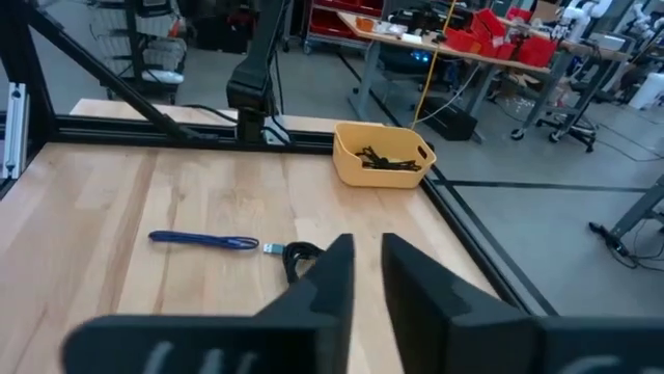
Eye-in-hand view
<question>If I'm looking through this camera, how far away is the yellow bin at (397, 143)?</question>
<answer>76.3 cm</answer>
